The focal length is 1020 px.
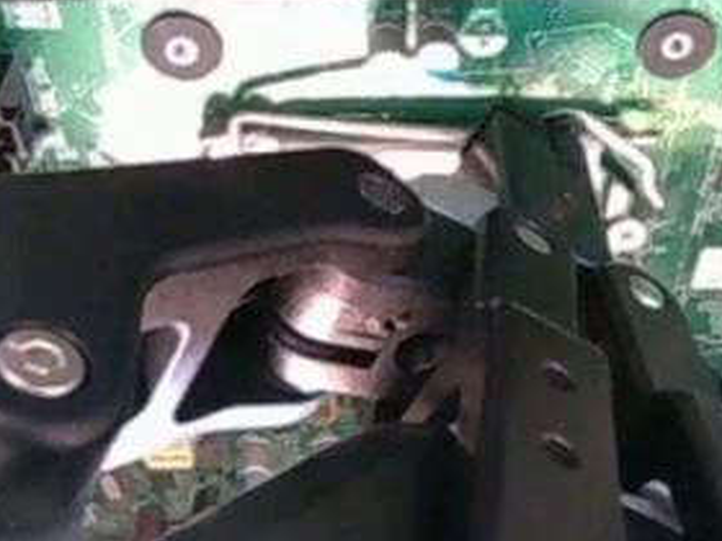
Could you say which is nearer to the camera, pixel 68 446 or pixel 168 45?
pixel 68 446

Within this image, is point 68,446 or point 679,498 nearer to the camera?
point 68,446

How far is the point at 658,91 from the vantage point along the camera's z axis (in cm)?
16.0

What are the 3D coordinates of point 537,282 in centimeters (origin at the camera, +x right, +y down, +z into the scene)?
(1.9, 0.1, 10.9)

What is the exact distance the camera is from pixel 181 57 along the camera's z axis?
0.157 m

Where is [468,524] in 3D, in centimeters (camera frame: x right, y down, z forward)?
(0.8, 1.8, 7.3)

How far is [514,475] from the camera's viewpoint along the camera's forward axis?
7.7 centimetres

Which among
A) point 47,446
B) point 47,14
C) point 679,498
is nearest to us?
point 47,446

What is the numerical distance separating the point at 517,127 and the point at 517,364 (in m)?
0.064

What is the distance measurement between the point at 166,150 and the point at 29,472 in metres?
0.105

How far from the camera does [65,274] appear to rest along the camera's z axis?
0.270 ft

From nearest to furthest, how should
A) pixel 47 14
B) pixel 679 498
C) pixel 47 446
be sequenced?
1. pixel 47 446
2. pixel 679 498
3. pixel 47 14

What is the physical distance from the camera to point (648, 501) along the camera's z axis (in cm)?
9.4

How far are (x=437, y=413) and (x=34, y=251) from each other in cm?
4.0

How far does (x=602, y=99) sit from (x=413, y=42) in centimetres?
3.3

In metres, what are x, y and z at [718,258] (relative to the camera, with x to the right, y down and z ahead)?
(0.067, -0.002, 0.188)

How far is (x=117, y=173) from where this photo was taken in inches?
3.80

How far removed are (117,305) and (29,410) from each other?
0.014 m

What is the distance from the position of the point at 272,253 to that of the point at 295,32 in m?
0.064

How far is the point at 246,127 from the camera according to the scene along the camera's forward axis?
167 millimetres

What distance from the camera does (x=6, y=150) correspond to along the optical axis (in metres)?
0.160

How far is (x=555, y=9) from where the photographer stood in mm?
149
